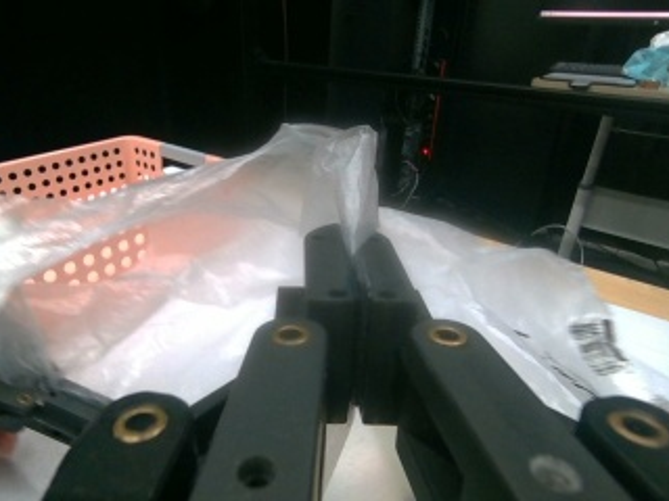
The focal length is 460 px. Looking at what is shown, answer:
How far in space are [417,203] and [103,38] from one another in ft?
4.60

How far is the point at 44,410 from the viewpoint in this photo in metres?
0.20

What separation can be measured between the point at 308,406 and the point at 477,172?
198.3 cm

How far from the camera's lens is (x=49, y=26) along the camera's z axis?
1.03 metres

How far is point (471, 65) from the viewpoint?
6.303ft

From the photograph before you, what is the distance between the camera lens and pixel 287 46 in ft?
4.96

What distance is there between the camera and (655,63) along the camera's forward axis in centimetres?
109.9

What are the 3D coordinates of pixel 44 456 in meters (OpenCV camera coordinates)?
(-0.162, 0.116, 0.244)

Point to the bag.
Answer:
(339, 176)

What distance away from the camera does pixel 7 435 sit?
0.754 ft

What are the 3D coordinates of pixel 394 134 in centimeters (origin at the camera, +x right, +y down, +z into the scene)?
(26.3, -52.0, 205.8)

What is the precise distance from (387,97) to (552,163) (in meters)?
0.75

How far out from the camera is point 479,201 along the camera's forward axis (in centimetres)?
193.5

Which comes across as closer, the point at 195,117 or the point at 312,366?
the point at 312,366

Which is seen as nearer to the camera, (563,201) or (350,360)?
(350,360)

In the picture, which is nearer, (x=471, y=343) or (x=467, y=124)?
(x=471, y=343)

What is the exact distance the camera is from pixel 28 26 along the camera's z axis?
3.260 feet

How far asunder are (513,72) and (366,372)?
202.7 cm
